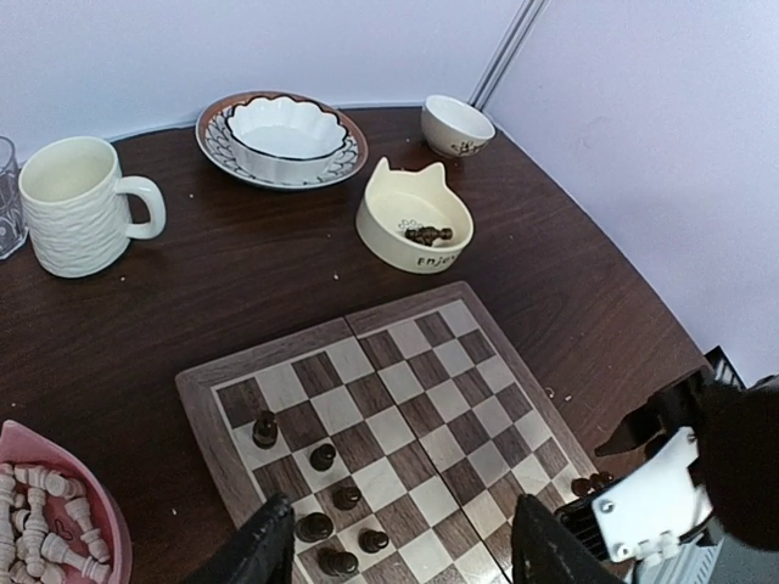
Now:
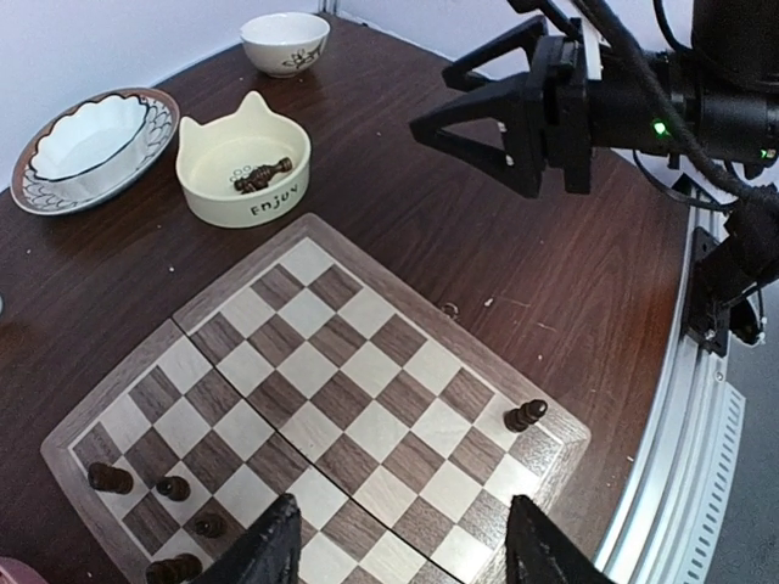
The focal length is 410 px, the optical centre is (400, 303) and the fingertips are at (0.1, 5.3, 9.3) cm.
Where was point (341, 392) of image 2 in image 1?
[470, 426]
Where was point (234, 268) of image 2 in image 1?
[401, 300]
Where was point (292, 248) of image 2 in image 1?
[449, 304]
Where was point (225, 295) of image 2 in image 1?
[393, 318]
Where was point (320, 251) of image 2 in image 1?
[469, 314]
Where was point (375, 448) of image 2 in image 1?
[485, 475]
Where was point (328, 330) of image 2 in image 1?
[467, 376]
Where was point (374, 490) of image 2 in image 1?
[478, 507]
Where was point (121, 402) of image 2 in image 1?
[281, 368]
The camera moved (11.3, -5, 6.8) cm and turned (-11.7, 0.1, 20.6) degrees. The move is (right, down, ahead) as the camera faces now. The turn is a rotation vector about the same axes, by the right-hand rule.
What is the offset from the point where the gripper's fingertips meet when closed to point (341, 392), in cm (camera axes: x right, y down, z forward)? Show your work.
Match in image 1: (470, 426)
Lens distortion: small
Without the rotation = (470, 426) rotated by (11.7, -0.1, -20.6) degrees = (490, 310)
Parallax in x = 490 − 341 = 149 px
Pixels from centre = 490 − 400 = 90 px
Depth = (focal length × move right − pixels from centre × move ahead) ÷ parallax = (410 × 11.3 − 90 × 6.8) ÷ 149 = (4633 − 612) ÷ 149 = 4021 ÷ 149 = 27.0 cm
Right of the camera ≈ -4.0 cm
Down from the camera ≈ 6.0 cm
Offset = (right, down, depth) − fingertips = (-4.0, 6.0, 27.0) − (0.1, 5.3, 9.3) = (-4.1, 0.7, 17.7) cm
Between the fingers? no
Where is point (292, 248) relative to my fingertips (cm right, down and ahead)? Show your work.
Match in image 1: (449, 304)
Lens distortion: small
Without the rotation = (449, 304) rotated by (11.7, -0.1, -20.6) degrees = (431, 203)
Parallax in x = 431 − 292 = 139 px
Pixels from centre = 431 − 400 = 31 px
Depth = (focal length × move right − pixels from centre × move ahead) ÷ parallax = (410 × 11.3 − 31 × 6.8) ÷ 139 = (4633 − 210.8) ÷ 139 = 4422.2 ÷ 139 = 31.8 cm
Right of the camera ≈ -8.6 cm
Down from the camera ≈ -4.4 cm
Offset = (right, down, depth) − fingertips = (-8.6, -4.4, 31.8) − (0.1, 5.3, 9.3) = (-8.7, -9.7, 22.5) cm
Between the fingers? no
